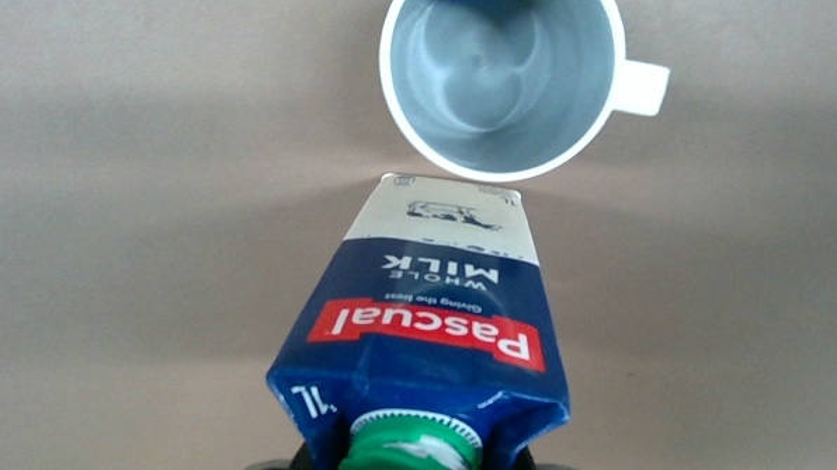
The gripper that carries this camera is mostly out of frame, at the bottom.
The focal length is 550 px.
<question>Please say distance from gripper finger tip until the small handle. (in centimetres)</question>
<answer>around 14.8 cm</answer>
